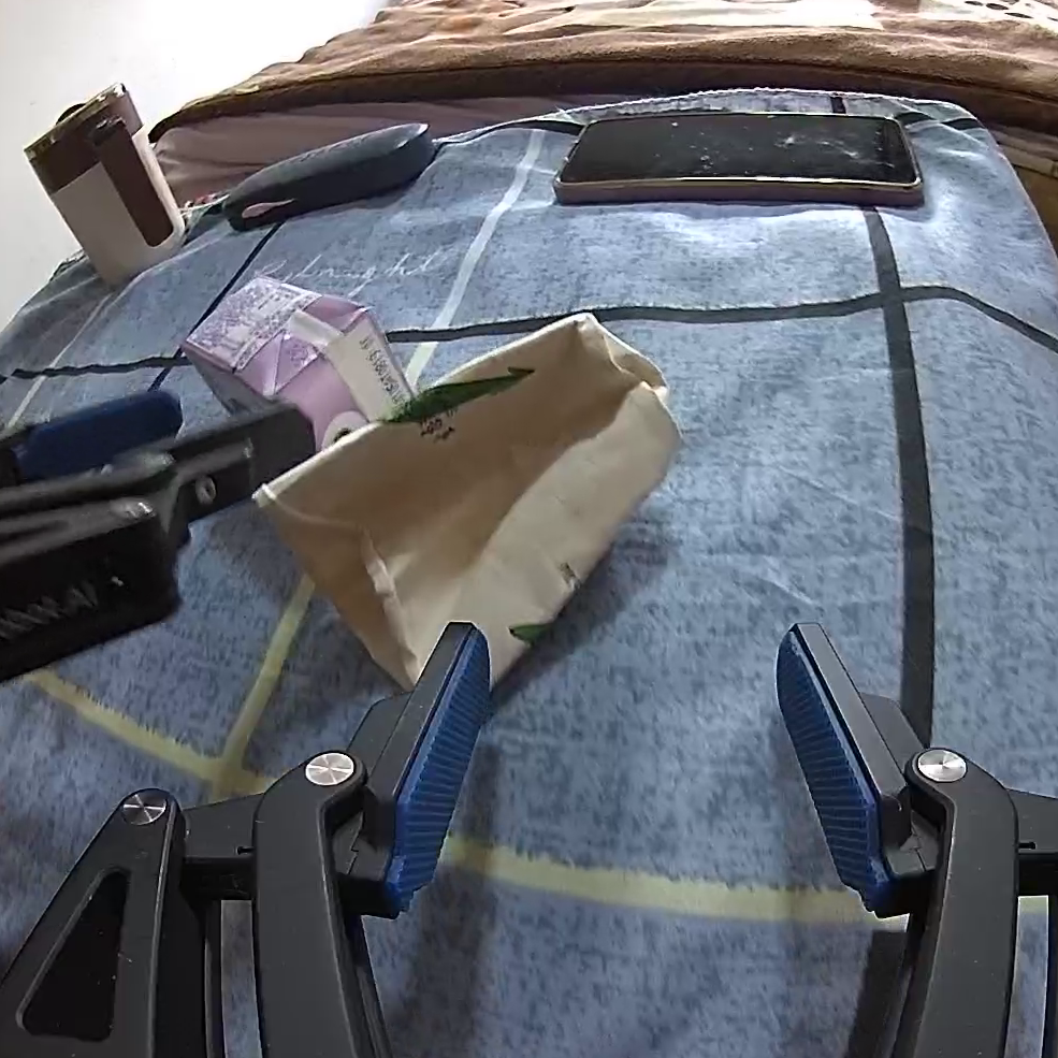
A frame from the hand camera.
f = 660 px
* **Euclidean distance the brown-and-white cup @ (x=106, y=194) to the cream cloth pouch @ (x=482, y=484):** 0.373 meters
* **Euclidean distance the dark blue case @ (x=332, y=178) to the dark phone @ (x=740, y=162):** 0.222 meters
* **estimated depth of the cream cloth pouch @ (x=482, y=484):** 0.144 meters
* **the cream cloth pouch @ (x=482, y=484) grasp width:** 0.053 meters
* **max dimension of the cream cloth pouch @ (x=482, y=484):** 0.088 meters
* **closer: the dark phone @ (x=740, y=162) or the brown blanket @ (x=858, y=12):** the dark phone
